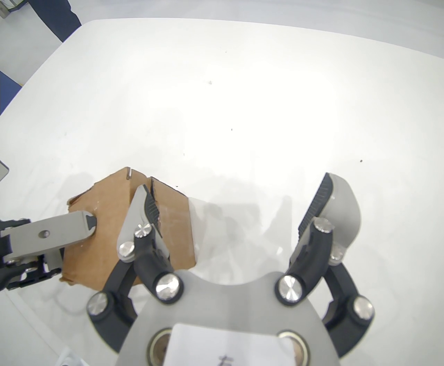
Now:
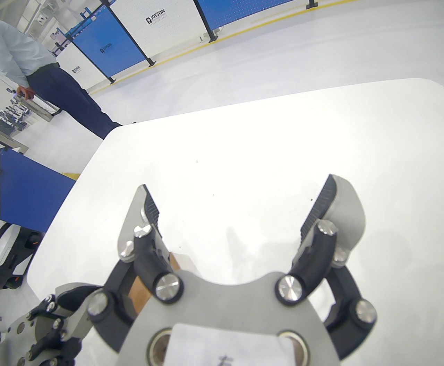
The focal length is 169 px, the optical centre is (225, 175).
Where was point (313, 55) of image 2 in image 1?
[337, 21]
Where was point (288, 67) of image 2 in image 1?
[308, 24]
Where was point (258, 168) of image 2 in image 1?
[301, 111]
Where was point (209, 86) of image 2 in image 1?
[213, 16]
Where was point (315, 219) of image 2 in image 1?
on the gripper
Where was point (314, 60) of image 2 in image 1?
[336, 26]
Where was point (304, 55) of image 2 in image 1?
[328, 17]
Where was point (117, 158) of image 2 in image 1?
[90, 59]
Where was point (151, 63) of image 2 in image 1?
out of view
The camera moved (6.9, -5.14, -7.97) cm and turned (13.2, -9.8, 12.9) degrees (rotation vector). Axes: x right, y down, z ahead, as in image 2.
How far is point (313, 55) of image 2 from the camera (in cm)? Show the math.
Match in image 1: (337, 21)
Lens distortion: too large to triangulate
Depth by eye ≈ 147.6 cm
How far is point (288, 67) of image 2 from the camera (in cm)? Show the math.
Match in image 1: (308, 24)
Lens distortion: too large to triangulate
Depth by eye ≈ 153.8 cm
